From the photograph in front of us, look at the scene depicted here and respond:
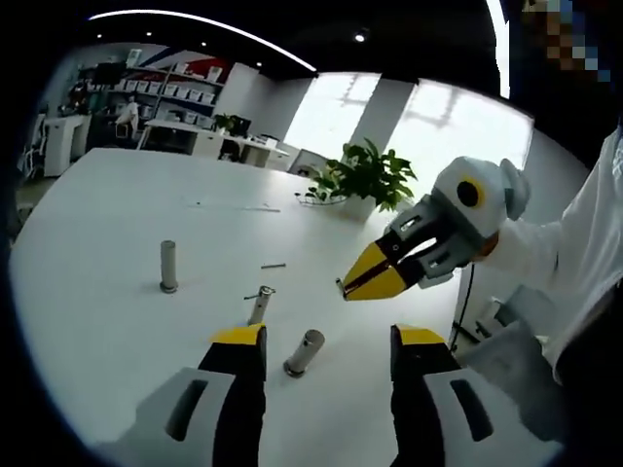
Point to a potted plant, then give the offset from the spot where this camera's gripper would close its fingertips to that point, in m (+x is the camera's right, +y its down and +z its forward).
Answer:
(365,178), offset (0.166, -0.309, 0.718)

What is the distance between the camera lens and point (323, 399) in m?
0.171

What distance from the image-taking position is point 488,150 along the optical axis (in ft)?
5.607

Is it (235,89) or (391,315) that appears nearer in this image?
(391,315)

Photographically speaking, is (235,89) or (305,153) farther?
(235,89)

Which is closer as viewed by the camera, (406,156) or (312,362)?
(312,362)

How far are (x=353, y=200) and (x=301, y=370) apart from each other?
772 mm

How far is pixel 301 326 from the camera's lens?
0.261m

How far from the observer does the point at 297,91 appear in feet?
12.881

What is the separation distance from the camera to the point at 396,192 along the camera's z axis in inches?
35.04

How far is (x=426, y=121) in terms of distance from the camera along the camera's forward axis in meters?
2.172

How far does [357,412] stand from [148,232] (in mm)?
411

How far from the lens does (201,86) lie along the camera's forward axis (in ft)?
10.639

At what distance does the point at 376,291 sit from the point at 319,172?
204.8cm

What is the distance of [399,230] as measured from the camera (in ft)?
0.599

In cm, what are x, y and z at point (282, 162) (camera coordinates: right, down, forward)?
(-71.6, -126.1, 325.7)

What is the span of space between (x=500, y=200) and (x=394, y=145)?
2.798 metres

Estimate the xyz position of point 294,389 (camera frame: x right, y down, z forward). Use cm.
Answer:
(-3.2, 15.9, 17.1)
